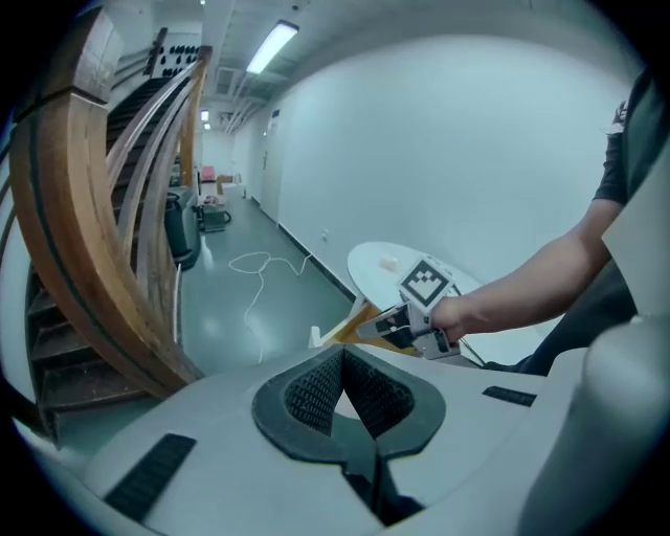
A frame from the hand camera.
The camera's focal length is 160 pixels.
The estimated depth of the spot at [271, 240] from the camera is 203 cm.
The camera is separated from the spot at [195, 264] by 128 cm.
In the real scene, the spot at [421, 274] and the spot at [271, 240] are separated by 213 cm, point to point.
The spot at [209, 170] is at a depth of 474 cm.
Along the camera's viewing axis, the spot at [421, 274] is 22 cm out.
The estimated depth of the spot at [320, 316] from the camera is 121 cm.
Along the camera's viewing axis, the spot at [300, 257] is 186 cm out.
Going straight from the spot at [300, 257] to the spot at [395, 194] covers 129 cm.
